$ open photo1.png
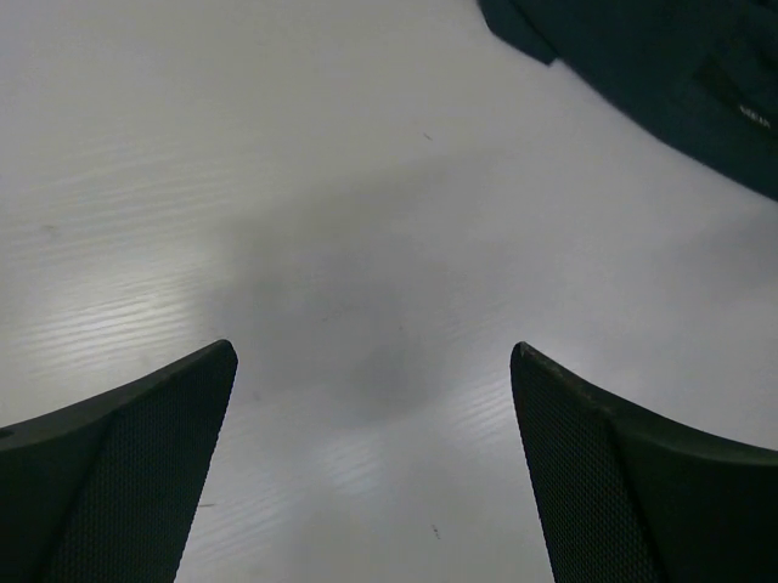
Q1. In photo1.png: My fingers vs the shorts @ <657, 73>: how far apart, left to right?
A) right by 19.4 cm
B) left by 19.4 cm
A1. A)

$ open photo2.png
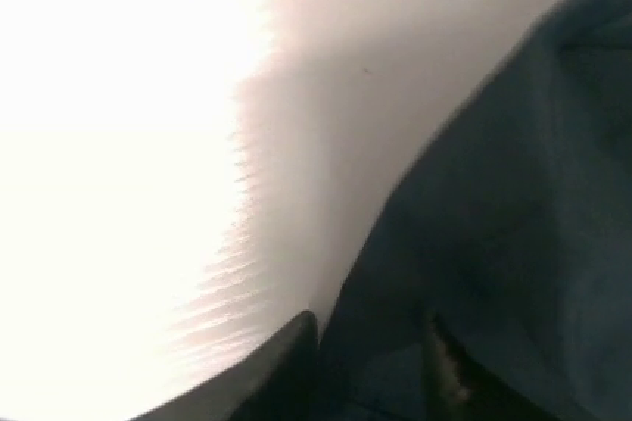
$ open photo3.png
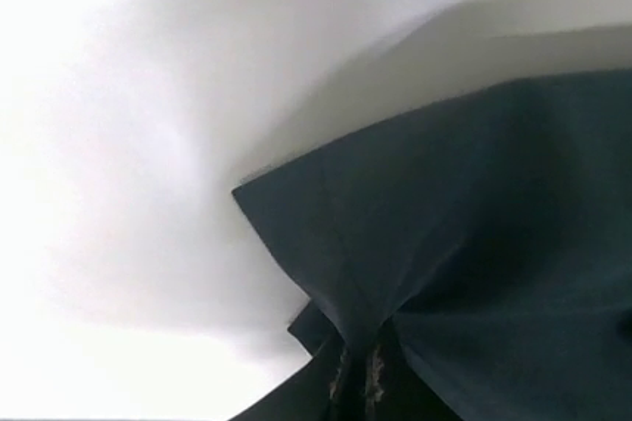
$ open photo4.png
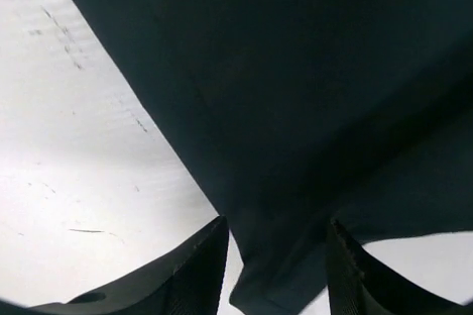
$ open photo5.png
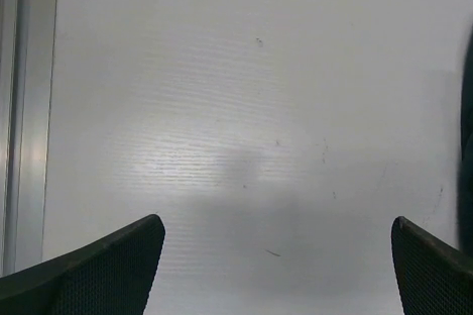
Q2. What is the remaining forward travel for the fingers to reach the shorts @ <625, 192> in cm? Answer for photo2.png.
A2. 1.8 cm.

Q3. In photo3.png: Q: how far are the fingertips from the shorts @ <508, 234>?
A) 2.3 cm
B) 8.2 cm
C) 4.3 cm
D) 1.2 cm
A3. C)

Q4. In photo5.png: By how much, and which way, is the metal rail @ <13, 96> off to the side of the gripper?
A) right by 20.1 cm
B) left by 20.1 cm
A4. B)

